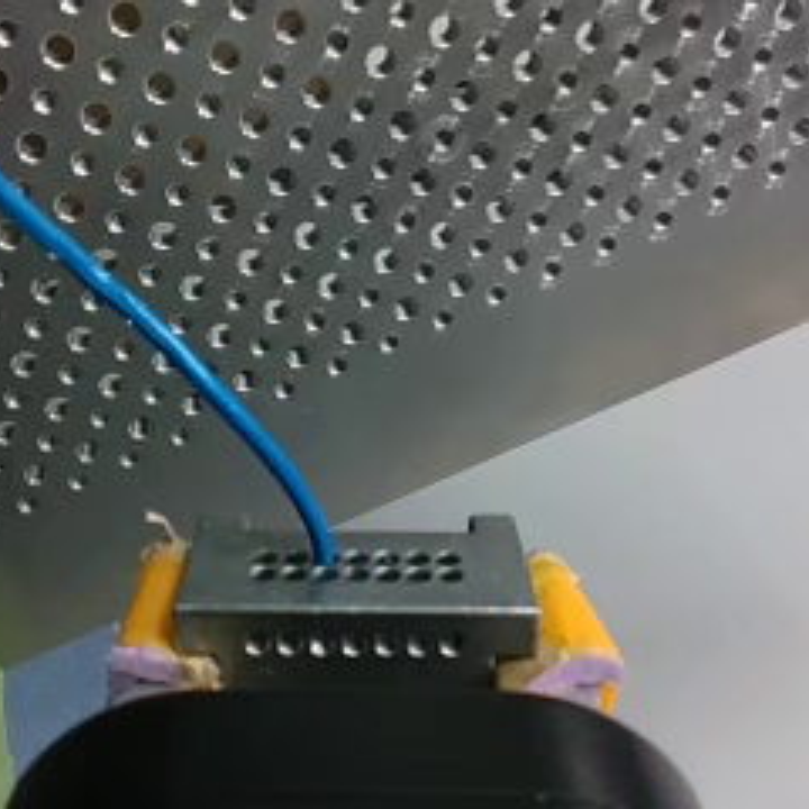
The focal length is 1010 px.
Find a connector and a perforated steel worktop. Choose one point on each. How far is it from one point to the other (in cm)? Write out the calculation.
Connector: at (352, 584), depth ≈ 11.6 cm
Perforated steel worktop: at (571, 166), depth ≈ 32.5 cm
Difference across the image ≈ 12.5 cm
Depth difference = 32.5 − 11.6 = 20.9 cm
Total distance = √(difference across the image² + depth difference²) = √(12.5² + 20.9²) = 24.4 cm
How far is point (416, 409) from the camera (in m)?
0.370
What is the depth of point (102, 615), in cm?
39.9
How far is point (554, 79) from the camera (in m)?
0.307
